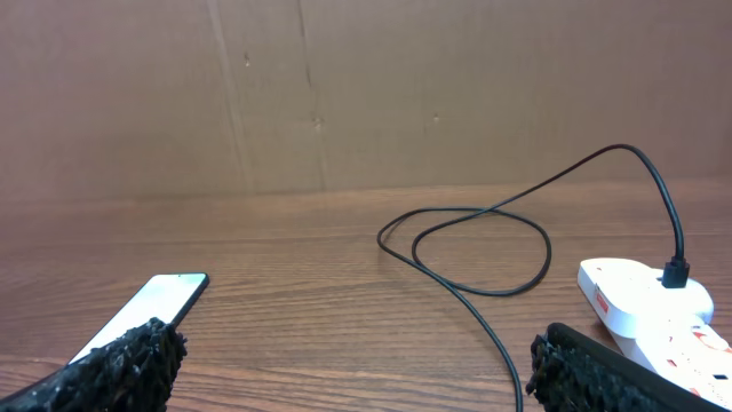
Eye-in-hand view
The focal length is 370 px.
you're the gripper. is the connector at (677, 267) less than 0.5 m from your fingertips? yes
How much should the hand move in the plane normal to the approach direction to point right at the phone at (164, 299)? left 0.221 m, then down 0.193 m
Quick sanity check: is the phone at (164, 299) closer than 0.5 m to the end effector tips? yes
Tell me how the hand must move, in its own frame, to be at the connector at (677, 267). right 0.226 m, then down 0.080 m, then forward 0.152 m
